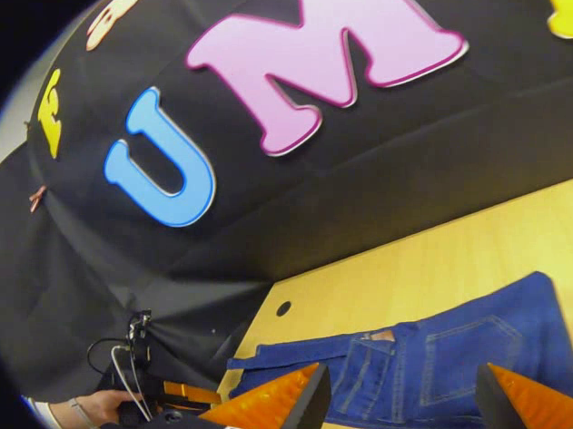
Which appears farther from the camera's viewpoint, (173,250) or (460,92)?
(173,250)

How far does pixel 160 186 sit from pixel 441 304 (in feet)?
2.174

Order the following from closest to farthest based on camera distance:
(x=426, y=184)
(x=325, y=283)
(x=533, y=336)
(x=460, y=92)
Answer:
(x=533, y=336)
(x=460, y=92)
(x=426, y=184)
(x=325, y=283)

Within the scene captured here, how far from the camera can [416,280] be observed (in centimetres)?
47.1

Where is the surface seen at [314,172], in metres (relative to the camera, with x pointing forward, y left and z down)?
(0.529, -0.049, -0.086)

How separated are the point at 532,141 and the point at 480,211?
0.656 feet

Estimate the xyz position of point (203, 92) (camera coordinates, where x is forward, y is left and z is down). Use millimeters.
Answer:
(483, 172, -251)

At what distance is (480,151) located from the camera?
0.388 meters

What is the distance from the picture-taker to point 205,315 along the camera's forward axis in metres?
0.836

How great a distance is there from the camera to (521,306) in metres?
0.246

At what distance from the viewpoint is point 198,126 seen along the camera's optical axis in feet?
1.748

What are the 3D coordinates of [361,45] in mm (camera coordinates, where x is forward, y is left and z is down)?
(351, -80, -283)

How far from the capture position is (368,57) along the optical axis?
36.0cm

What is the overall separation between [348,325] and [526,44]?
63.4cm

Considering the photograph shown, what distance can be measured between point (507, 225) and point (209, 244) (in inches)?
26.87

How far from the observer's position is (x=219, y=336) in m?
0.862

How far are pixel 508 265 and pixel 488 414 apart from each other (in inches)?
14.07

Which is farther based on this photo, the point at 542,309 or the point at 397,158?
the point at 397,158

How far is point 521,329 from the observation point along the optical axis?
221 mm

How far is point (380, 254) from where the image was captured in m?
0.626

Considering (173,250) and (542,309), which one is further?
(173,250)

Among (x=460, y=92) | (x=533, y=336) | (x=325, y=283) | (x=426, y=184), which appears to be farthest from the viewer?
(x=325, y=283)

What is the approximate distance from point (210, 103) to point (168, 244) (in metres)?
0.464
